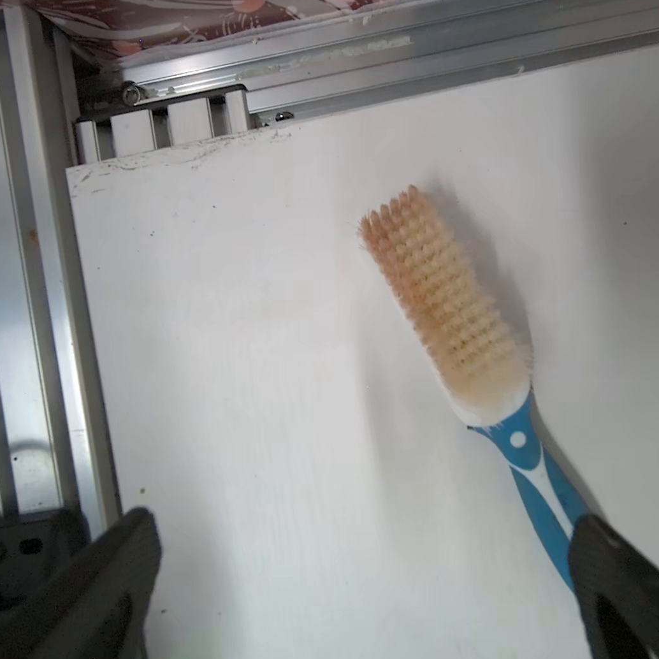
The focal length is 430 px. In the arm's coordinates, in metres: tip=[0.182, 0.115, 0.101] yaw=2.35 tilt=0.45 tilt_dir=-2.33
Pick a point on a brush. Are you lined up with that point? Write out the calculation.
Brush: pixel (452, 310)
Where the gripper would land: (371, 402)
Gap right in the picture ≈ 0.030 m
Gap up in the picture ≈ 0.040 m
Picture right, in the arm's axes = (cos(yaw), sin(yaw)) = (cos(2.35), sin(2.35)) = (-0.703, 0.711)
Picture up, in the arm's axes = (-sin(yaw), cos(yaw)) = (-0.711, -0.703)
Move = gap right × picture right + gap up × picture up = 0.030 × (-0.703, 0.711) + 0.040 × (-0.711, -0.703) = (-0.050, -0.007) m
New position = tip + move = (0.182, 0.115) + (-0.050, -0.007) = (0.132, 0.108) m
Length of the move = √((-0.050)² + (-0.007)²) = 0.050 m
Lined up (within 0.02 m)? 0.050 ≥ 0.02, so no
